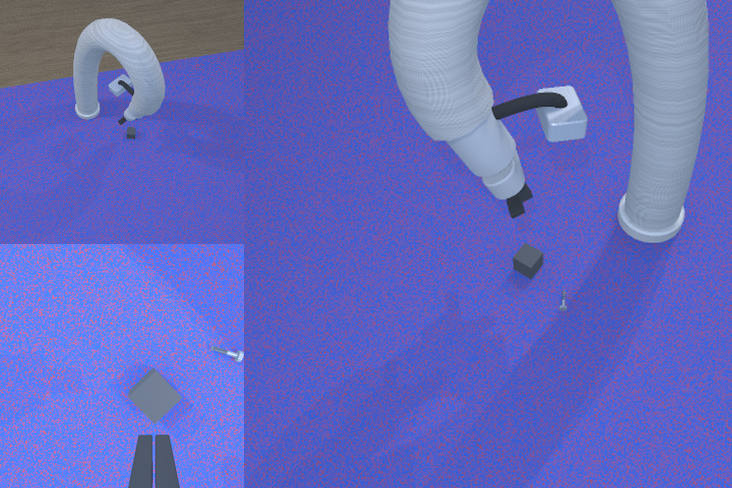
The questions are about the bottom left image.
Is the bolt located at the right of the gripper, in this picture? Yep.
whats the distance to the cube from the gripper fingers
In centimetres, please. Measured at the fingertips, my distance to the cube is 11.1 cm.
